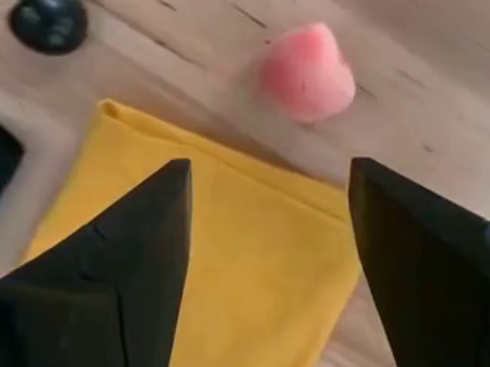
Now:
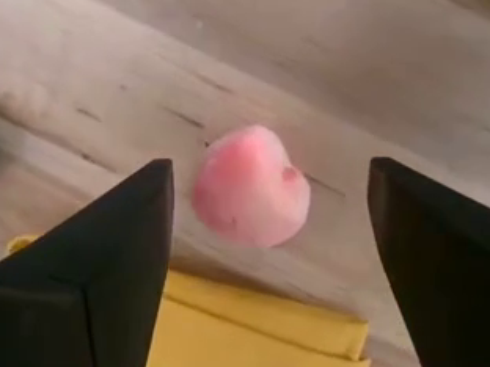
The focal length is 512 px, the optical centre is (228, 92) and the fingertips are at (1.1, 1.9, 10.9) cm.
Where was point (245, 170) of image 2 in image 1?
[313, 51]
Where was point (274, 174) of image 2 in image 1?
[333, 59]
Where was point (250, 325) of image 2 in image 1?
[285, 190]
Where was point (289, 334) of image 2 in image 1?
[318, 201]
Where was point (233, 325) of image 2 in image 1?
[271, 189]
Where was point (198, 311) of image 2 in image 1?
[246, 177]
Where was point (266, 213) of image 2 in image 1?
[328, 85]
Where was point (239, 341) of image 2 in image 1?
[275, 206]
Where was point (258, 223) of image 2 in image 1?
[322, 92]
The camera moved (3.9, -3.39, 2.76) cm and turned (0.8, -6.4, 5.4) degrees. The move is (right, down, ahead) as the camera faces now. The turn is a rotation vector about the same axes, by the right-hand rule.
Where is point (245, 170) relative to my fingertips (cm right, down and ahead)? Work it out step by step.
Match in image 1: (313, 51)
Lens distortion: small
With the camera's turn undone = (313, 51) rotated by (-0.8, 6.4, -5.4) degrees = (369, 47)
Disparity in x = 369 - 245 = 124 px
Pixels from centre = 369 - 228 = 141 px
Depth = (focal length * move right - pixels from centre * move ahead) / disparity = (512 * 3.9 - 141 * 2.76) / 124 = (1996.8 - 389.16) / 124 = 1607.64 / 124 = 13.0 cm
Right of the camera = (x - centre x) * depth / focal length = (245 - 228) * 13.0 / 512 = 0.4 cm
Down from the camera = (y - centre y) * depth / focal length = (170 - 92) * 13.0 / 512 = 2.0 cm
From the fingertips = (right, down, depth) - fingertips = (0.4, 2.0, 13.0) - (1.1, 1.9, 10.9) = (-0.7, 0.1, 2.1) cm
Is that point where the fingertips would close? no
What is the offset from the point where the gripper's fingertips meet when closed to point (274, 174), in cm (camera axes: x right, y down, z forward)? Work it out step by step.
Match in image 1: (333, 59)
Lens distortion: small
With the camera's turn undone = (333, 59) rotated by (-0.8, 6.4, -5.4) degrees = (391, 53)
Disparity in y = 53 - 174 = -121 px
Pixels from centre = 53 - 92 = -39 px
Depth = (focal length * move down - pixels from centre * move ahead) / disparity = (512 * (-3.39) - (-39) * 2.76) / (-121) = (-1735.68 - (-107.64)) / (-121) = -1628.04 / (-121) = 13.5 cm
Right of the camera = (x - centre x) * depth / focal length = (274 - 228) * 13.5 / 512 = 1.2 cm
Down from the camera = (y - centre y) * depth / focal length = (174 - 92) * 13.5 / 512 = 2.2 cm
From the fingertips = (right, down, depth) - fingertips = (1.2, 2.2, 13.5) - (1.1, 1.9, 10.9) = (0.1, 0.3, 2.6) cm
Is that point where the fingertips would close? no
